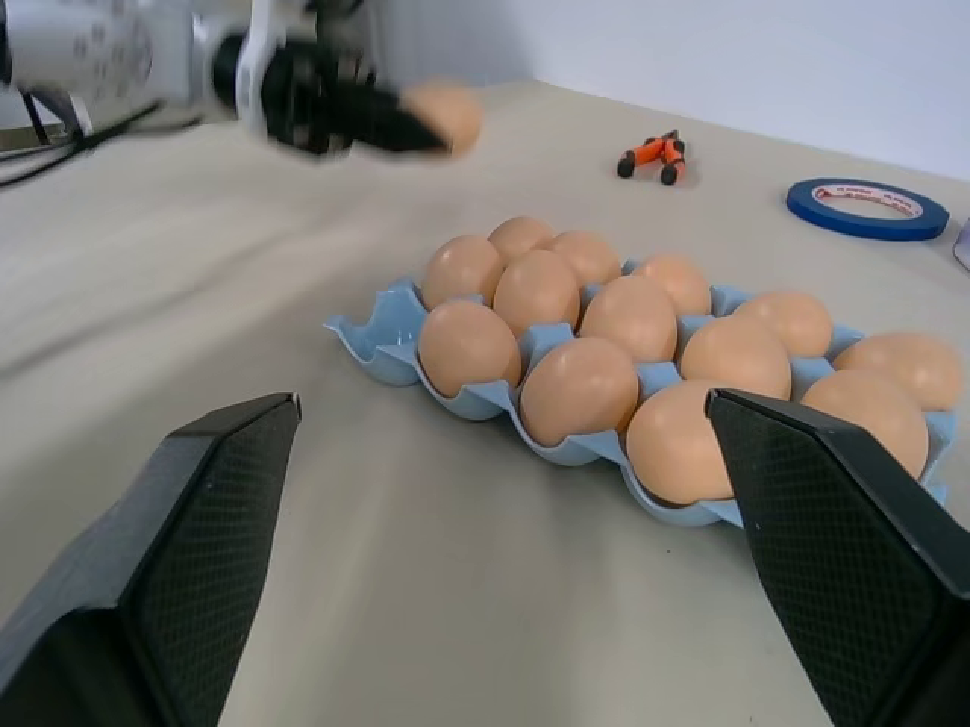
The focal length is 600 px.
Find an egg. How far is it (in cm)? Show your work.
Position in the image: (581, 390)
Edges: (521, 403), (635, 375)
Apparent span = √((635 - 521)² + (403 - 375)²) = 117 px
Physical span ≈ 4.3 cm
Depth = focal length · physical span / apparent span = 600 · 4.3 / 117 = 22.1 cm
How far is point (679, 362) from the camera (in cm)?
24.4
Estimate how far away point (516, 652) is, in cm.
17.5
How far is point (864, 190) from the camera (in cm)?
50.6
